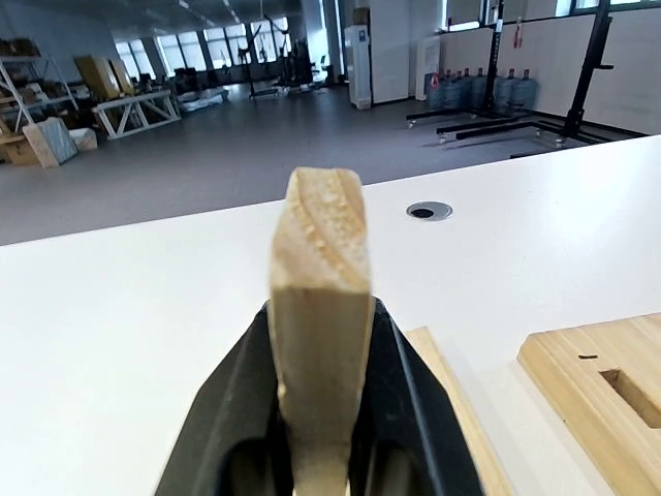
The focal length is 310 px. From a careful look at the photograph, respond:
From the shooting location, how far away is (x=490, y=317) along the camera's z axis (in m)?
0.255

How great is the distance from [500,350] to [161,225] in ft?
1.552

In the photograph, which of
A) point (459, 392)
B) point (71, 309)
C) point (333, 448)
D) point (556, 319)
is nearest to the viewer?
point (333, 448)

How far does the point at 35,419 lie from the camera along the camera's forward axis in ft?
0.746

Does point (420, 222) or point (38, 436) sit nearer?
point (38, 436)

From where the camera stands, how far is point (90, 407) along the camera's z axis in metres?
0.231

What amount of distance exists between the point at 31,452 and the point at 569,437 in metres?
0.339

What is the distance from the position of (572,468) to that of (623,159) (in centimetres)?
52.6

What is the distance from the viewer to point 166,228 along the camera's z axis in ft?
1.545

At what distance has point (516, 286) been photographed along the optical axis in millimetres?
280

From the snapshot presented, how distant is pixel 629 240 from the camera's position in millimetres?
316

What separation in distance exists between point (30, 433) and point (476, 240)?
425mm

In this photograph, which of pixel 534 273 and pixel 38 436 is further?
pixel 534 273

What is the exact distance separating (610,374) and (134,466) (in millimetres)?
287

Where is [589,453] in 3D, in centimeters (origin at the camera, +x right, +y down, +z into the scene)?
(13.7, 9.7, 16.5)

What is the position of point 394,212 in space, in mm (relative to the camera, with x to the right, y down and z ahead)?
(87, -80, 428)

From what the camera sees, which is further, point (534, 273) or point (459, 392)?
point (534, 273)

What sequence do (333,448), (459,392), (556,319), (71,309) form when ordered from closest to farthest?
(333,448), (459,392), (556,319), (71,309)

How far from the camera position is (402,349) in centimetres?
6.9

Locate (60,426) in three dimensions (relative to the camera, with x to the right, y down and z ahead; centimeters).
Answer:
(-19.2, 11.0, 22.1)

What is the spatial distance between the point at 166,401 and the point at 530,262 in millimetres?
338

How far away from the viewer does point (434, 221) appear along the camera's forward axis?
393 millimetres

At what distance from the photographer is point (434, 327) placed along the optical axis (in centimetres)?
25.4
